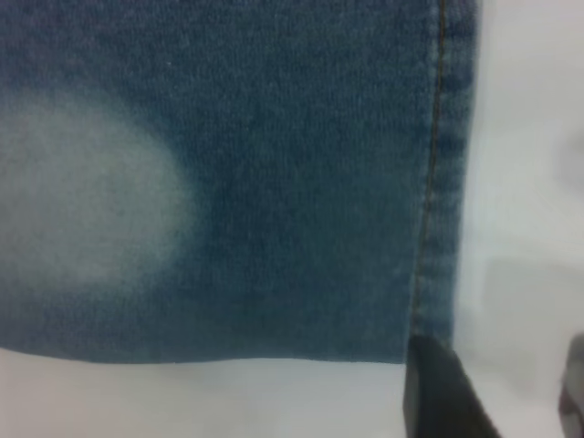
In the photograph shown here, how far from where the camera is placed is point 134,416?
0.29 metres

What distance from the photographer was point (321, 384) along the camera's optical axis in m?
0.24

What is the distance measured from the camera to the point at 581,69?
0.19 metres

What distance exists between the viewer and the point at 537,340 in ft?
0.67

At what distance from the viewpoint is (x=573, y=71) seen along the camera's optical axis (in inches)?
7.42

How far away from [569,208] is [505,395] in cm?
7.4

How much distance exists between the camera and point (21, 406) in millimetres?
319

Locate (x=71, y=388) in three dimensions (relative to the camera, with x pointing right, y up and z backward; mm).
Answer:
(-116, -89, -301)

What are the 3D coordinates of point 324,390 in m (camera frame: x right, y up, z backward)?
(0.016, -0.073, -0.243)

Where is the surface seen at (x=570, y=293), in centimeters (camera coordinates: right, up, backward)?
(10.1, -2.5, -19.9)

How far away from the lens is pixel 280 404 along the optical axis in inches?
9.98

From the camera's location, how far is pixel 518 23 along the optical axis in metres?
0.19

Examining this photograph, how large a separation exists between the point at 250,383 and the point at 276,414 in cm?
1.8

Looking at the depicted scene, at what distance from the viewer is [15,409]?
1.056ft

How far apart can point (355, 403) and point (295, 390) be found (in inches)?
1.09
